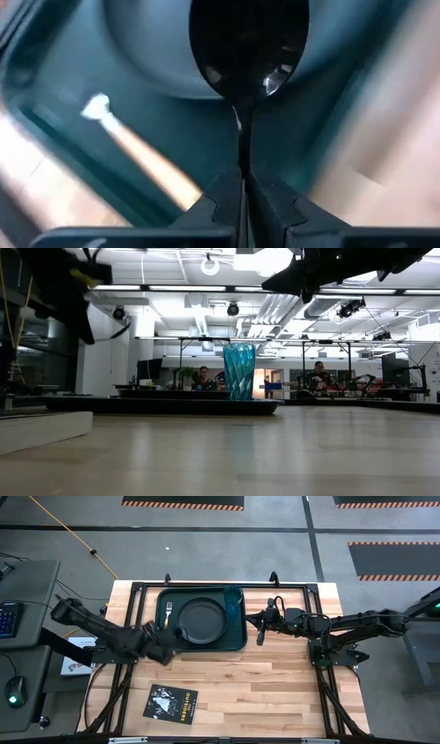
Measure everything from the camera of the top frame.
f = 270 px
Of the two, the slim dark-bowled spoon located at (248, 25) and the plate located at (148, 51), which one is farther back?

The plate

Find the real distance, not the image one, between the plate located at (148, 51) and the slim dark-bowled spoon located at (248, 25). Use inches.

Approximately 7.3 in

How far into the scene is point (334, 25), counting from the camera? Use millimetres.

Approximately 235 mm

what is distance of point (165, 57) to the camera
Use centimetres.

Approximately 26.2 cm

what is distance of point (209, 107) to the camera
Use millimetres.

Approximately 253 mm

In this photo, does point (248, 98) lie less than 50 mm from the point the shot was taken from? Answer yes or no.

No

